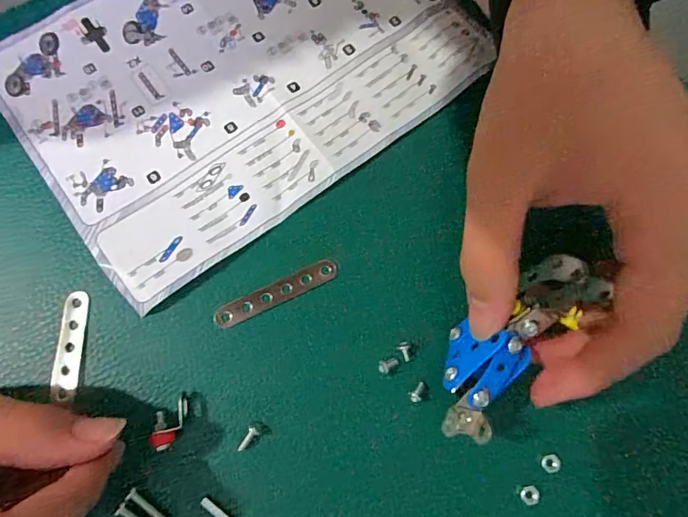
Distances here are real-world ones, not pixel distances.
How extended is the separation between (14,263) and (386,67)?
8.79 inches

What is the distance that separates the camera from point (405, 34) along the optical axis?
0.247m

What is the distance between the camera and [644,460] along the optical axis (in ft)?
0.810

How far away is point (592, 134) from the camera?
0.499 ft

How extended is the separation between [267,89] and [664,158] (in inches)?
7.02

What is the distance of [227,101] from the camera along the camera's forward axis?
0.774ft

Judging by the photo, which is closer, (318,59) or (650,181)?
(650,181)

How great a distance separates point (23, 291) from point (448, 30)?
0.264 meters

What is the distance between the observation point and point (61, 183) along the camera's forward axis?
222 millimetres

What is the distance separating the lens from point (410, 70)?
0.242m

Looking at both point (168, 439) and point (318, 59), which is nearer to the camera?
point (168, 439)

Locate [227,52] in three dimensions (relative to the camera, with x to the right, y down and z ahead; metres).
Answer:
(-0.062, -0.110, 0.243)

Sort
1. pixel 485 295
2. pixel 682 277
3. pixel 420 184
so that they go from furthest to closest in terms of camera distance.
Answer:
1. pixel 420 184
2. pixel 485 295
3. pixel 682 277

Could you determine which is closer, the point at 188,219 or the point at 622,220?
the point at 622,220

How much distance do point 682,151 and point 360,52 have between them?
6.34 inches

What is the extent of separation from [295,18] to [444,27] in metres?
0.081

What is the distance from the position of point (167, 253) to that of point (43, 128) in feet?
0.315

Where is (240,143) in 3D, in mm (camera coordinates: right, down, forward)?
(-52, -58, 230)

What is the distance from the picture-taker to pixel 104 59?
242 millimetres

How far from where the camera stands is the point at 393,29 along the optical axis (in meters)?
0.248

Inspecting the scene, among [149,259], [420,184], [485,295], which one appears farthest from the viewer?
[420,184]

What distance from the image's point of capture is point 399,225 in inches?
9.10

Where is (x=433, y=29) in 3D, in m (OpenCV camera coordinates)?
(0.048, -0.123, 0.245)
